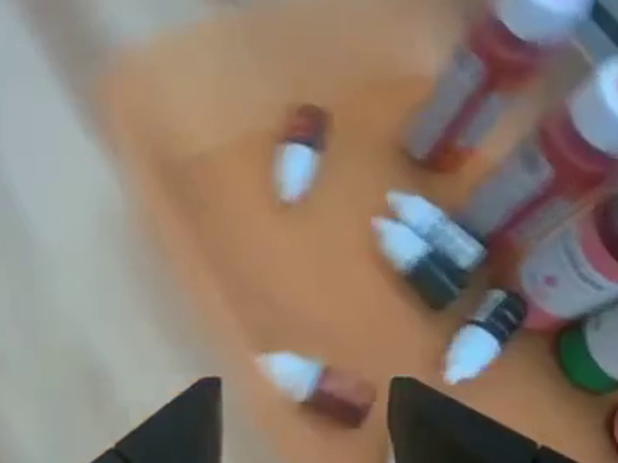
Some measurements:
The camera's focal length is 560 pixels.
Prompt: Because of the white cap at (617, 126), which side of the frame is the safe lane, right or left?
Response: left

Prompt: From the camera's view, to which side is the gripper displaced from the white cap at (617, 126), left or right?
Response: left

